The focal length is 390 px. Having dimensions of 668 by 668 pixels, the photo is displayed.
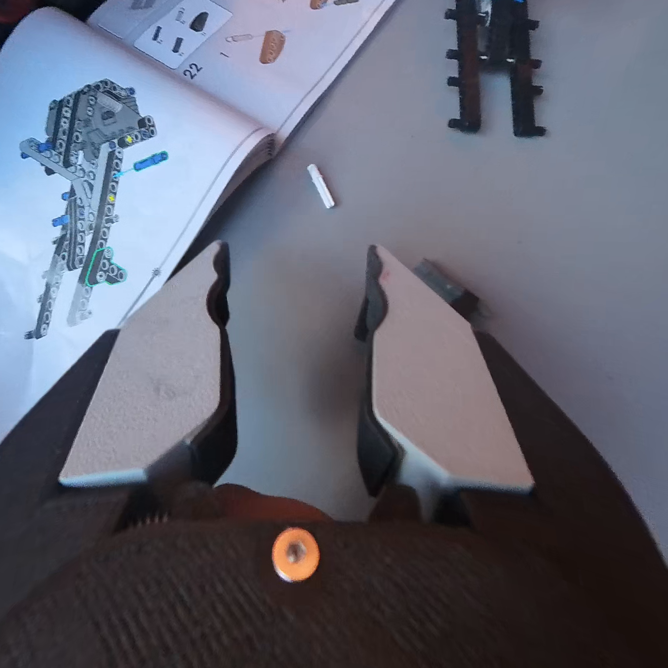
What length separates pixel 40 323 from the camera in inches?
5.95

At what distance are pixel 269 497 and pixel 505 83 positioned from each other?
0.254m

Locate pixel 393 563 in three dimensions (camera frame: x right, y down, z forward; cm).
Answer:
(0.7, 2.8, 5.4)

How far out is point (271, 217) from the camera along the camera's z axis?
18.3 cm

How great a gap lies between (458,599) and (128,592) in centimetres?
3.9

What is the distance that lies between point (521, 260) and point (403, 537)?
181 millimetres

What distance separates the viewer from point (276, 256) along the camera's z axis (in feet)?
0.591

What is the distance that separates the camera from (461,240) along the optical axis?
7.82 inches

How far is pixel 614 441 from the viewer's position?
0.639 feet

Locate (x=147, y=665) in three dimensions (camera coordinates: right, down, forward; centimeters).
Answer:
(-2.0, 3.4, 4.5)

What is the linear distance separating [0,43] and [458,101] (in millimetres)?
233

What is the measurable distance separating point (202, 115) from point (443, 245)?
12.9 cm

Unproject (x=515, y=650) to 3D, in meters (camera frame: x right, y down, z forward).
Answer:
(0.019, 0.033, 0.050)

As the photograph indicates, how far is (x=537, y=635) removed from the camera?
5.1 centimetres

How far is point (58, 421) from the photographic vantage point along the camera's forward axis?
69 millimetres

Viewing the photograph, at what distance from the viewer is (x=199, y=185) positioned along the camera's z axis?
151 mm

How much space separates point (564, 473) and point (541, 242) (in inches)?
6.62

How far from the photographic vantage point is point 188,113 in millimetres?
154
